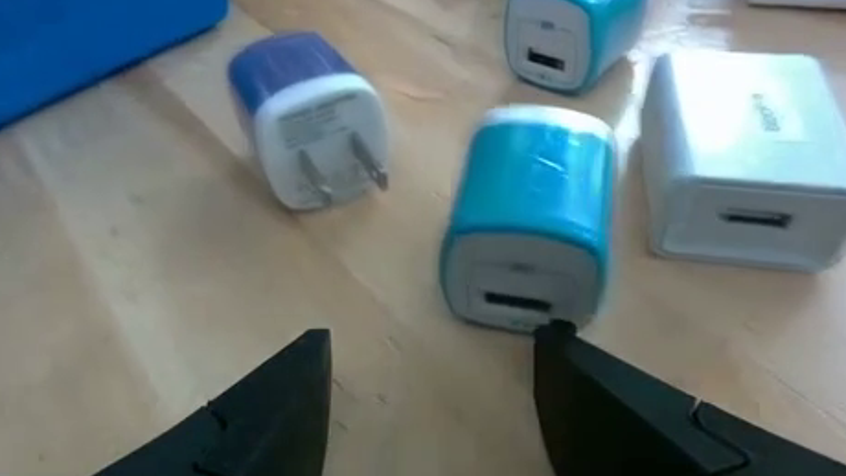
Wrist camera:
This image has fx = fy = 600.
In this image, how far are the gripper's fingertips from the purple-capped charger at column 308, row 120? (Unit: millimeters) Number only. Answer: 60
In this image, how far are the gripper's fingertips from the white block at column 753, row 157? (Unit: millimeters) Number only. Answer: 71
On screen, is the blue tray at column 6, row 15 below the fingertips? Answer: no
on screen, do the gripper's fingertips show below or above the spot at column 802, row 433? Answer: above
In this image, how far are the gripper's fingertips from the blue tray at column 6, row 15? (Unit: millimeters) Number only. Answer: 153
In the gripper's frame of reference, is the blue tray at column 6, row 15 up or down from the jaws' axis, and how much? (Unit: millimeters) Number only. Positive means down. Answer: -61
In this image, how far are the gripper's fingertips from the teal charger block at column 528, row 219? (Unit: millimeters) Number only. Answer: 30
